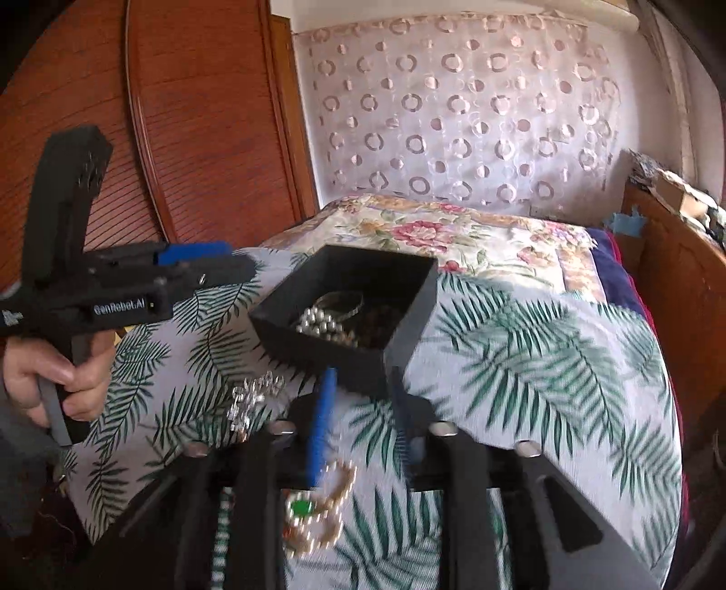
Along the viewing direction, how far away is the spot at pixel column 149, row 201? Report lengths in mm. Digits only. 682
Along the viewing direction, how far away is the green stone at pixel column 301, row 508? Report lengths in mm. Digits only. 136
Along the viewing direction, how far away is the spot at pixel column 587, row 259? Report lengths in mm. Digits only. 818
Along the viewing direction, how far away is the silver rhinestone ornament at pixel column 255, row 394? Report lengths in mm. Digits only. 225
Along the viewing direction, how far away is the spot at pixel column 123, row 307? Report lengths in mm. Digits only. 87
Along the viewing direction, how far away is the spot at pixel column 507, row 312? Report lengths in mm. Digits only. 263
